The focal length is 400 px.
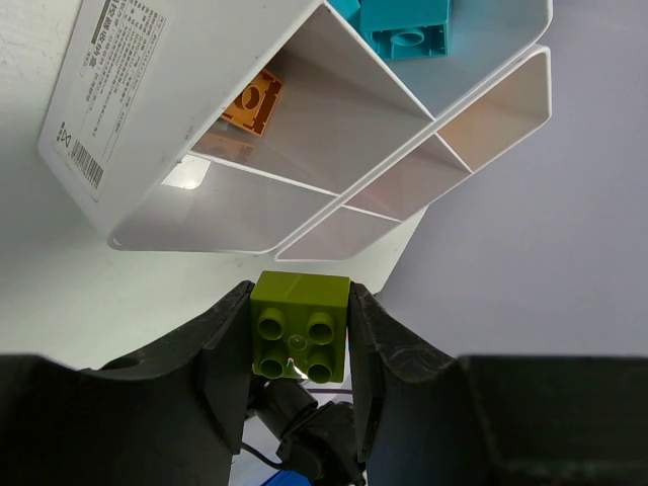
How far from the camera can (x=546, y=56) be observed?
15.9 cm

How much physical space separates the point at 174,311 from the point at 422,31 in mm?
245

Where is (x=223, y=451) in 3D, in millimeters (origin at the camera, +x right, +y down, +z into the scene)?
(-22, 47, 91)

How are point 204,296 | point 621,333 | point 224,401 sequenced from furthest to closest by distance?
point 621,333
point 204,296
point 224,401

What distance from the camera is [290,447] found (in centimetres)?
42.1

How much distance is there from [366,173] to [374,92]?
0.04m

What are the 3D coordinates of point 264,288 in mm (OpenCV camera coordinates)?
(-17, 14, 132)

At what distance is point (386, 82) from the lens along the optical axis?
14.5 cm

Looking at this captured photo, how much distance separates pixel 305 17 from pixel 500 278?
58.3cm

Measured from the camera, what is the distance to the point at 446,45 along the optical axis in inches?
6.19

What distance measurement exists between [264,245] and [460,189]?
0.47 m

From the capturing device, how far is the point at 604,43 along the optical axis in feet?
1.62

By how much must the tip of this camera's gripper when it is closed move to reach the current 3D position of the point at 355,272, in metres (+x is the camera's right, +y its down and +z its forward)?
(0.056, 0.017, 0.366)

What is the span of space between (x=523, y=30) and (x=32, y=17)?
18.4 centimetres

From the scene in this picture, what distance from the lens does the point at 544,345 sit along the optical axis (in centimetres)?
56.9

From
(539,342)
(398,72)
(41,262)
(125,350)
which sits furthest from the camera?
(539,342)

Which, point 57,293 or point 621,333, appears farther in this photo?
point 621,333

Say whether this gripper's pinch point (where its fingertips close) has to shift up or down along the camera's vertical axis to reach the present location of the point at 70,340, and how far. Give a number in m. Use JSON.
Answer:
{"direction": "down", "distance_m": 0.041}

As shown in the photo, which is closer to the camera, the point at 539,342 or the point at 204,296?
the point at 204,296

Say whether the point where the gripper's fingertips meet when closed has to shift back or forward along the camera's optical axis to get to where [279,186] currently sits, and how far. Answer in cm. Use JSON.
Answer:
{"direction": "forward", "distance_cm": 6.2}

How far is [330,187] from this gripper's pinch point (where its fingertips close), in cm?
6.5

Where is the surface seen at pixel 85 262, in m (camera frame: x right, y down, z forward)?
(-0.128, 0.009, 0.218)

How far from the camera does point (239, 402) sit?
110mm

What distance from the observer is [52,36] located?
0.500 feet

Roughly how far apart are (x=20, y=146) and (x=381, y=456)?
0.600 ft

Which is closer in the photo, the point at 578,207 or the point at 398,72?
the point at 398,72

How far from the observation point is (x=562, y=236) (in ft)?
1.78
